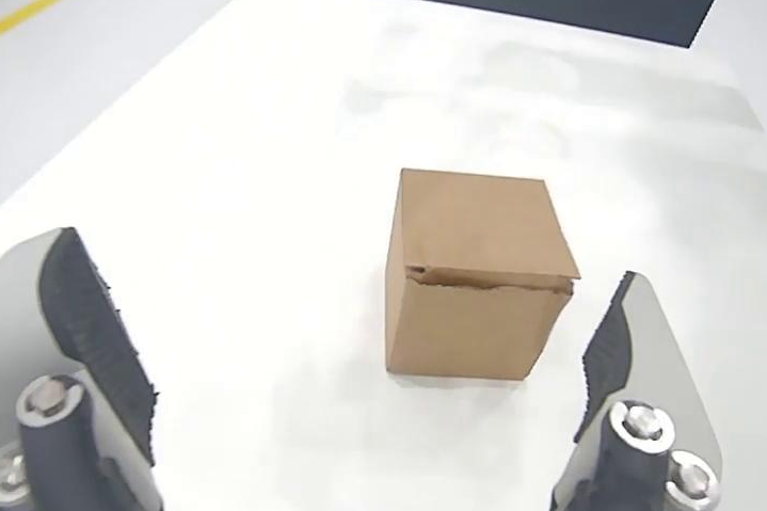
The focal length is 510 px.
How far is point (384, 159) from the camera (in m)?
0.423
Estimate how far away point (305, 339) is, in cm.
30.5
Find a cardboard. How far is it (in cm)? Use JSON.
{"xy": [480, 273], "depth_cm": 23.2}
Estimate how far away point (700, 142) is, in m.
0.461
